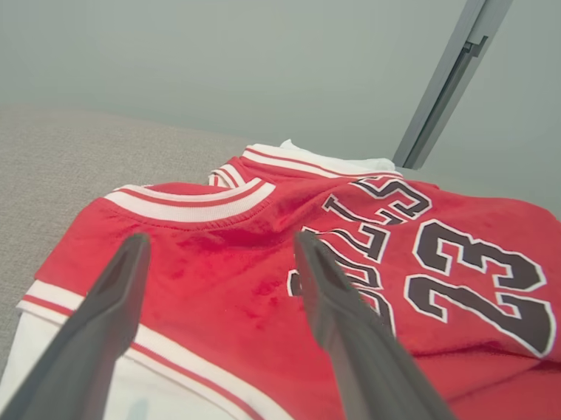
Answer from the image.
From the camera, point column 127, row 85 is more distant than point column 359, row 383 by 54 centimetres.
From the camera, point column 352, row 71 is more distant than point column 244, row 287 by 44 centimetres.
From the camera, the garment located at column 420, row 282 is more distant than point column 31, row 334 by 8 centimetres.
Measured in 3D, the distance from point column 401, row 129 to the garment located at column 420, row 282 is 53 centimetres.
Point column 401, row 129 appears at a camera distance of 71 centimetres.
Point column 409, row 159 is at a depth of 75 centimetres.
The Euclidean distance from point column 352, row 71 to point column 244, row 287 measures 54 centimetres.
